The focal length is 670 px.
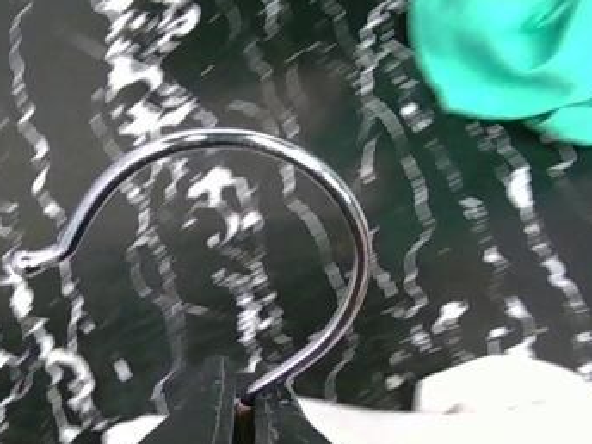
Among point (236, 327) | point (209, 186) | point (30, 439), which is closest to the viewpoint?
point (30, 439)

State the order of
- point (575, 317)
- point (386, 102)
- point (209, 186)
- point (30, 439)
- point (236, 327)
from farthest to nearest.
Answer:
point (386, 102)
point (575, 317)
point (209, 186)
point (236, 327)
point (30, 439)

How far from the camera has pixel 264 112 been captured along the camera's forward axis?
404 millimetres

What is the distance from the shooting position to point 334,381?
1.141 feet

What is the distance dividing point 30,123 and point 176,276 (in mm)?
117

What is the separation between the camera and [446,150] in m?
0.43

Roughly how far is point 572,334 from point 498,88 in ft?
0.51

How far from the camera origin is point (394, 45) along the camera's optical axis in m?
0.45

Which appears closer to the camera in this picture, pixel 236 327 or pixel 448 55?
pixel 236 327

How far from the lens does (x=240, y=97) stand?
0.41 m

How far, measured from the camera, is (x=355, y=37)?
445 mm

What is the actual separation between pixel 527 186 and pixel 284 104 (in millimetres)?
160

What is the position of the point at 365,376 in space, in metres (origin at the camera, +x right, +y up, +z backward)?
(0.037, -0.082, -0.353)

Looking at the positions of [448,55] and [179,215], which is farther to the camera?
[448,55]

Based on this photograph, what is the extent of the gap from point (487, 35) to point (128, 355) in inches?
11.09

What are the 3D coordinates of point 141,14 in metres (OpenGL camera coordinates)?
(-0.093, 0.123, -0.411)

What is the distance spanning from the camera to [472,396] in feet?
1.14

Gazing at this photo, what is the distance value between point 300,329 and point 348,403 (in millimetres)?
46

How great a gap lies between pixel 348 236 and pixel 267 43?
0.13m

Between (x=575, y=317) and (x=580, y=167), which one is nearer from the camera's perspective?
(x=575, y=317)

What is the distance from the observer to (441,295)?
0.39m

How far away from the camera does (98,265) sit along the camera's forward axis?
341 mm

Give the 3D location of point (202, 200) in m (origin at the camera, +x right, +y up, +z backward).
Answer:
(-0.052, 0.011, -0.371)
